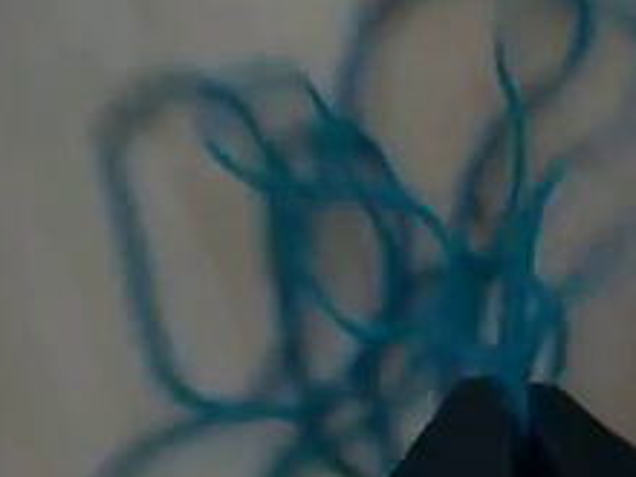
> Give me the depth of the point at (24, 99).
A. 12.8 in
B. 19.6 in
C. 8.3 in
C
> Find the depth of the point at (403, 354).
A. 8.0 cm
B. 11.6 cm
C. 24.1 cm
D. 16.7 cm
D
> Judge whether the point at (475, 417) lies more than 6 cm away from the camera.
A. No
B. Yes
B
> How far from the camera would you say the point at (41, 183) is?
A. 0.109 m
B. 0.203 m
B
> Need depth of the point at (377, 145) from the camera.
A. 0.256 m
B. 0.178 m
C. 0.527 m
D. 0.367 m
B
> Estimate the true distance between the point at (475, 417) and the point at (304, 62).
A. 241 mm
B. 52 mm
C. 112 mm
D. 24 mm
C
